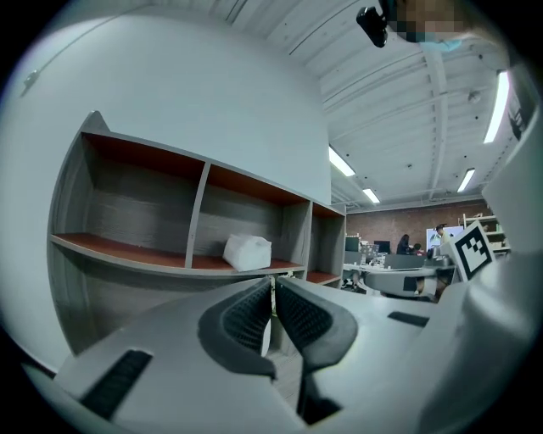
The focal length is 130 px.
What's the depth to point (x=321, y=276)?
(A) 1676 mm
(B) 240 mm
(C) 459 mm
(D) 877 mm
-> (C)
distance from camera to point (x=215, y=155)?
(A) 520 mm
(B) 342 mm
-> (B)
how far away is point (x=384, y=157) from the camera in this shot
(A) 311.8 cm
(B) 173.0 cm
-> (B)
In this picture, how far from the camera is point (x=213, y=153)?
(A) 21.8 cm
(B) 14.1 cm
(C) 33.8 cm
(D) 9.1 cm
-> (C)
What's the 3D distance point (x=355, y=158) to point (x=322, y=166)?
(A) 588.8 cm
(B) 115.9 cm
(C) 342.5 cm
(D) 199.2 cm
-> (D)
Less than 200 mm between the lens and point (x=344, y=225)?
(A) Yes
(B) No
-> (B)
